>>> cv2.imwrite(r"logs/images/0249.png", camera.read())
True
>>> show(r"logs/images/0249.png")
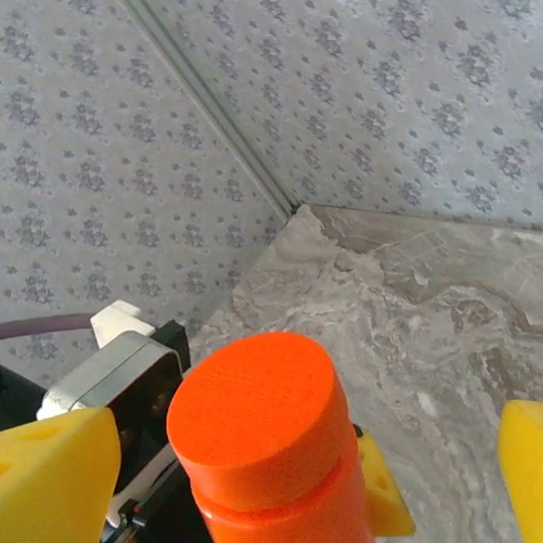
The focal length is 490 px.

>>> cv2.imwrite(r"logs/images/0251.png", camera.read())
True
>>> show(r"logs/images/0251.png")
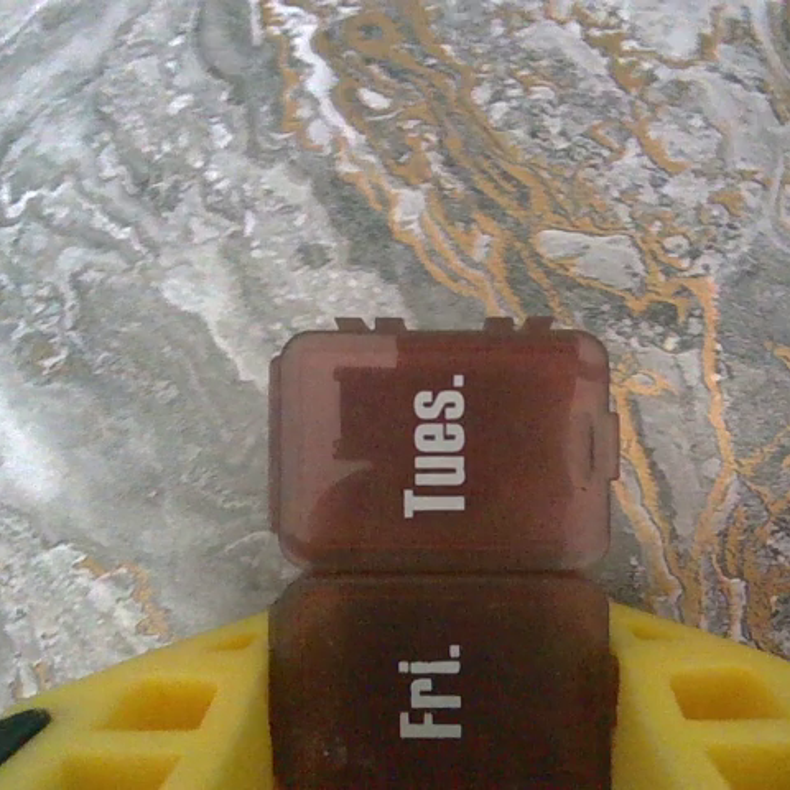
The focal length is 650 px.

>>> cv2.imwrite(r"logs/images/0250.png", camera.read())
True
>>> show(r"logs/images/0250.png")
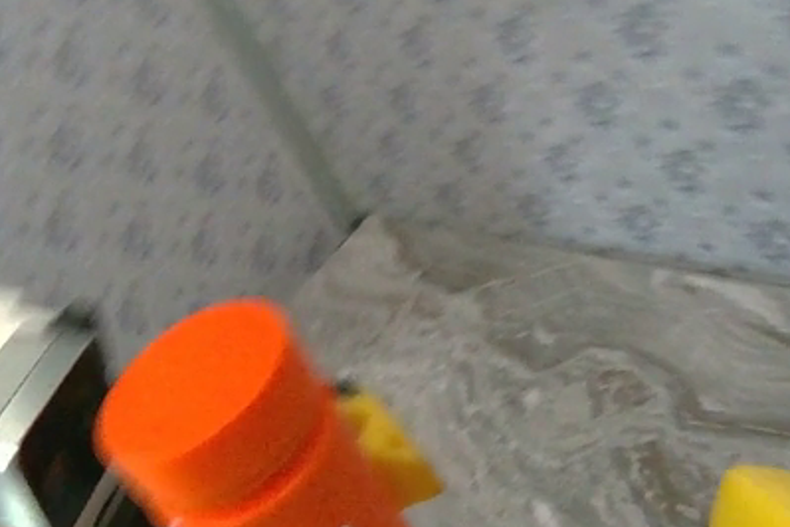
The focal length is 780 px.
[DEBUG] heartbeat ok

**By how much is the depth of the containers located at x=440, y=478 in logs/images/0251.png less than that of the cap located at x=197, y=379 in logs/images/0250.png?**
4.0 in

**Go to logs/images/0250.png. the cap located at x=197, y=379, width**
About 1.9 in

